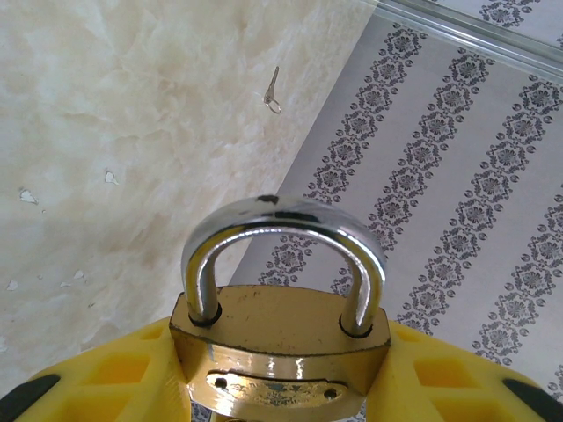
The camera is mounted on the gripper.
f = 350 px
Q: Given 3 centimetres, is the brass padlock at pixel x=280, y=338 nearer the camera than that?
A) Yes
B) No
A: B)
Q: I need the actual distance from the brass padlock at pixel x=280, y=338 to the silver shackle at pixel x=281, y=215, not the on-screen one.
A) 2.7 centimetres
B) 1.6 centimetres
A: A)
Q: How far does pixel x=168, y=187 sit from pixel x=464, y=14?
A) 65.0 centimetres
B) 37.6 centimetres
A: A)
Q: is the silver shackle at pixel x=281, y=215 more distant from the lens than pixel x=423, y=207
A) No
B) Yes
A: A)
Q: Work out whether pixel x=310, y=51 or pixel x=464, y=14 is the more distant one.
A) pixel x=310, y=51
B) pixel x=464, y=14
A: B)
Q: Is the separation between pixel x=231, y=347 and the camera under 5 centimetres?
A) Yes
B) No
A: B)
